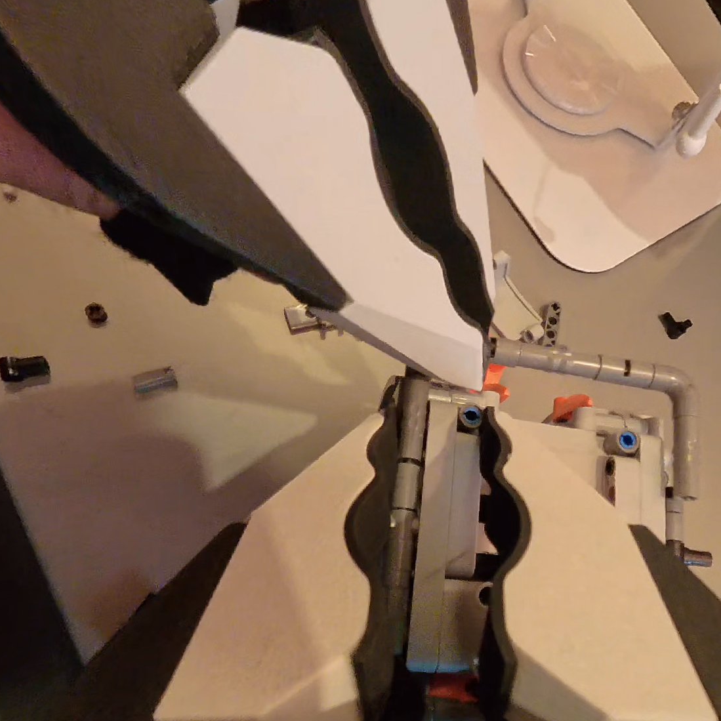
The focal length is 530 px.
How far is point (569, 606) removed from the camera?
0.223ft

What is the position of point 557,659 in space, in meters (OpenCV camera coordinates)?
(0.026, 0.039, 0.060)

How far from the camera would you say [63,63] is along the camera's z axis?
0.243 feet

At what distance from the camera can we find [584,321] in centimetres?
28.5

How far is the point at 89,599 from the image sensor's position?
0.207m

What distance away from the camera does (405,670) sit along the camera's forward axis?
0.385 ft

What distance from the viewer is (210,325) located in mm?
261

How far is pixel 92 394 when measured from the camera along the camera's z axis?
24.2 cm

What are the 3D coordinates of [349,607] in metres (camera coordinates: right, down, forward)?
(-0.001, 0.036, 0.073)

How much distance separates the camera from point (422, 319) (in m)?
0.122

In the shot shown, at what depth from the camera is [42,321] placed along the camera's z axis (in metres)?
0.253
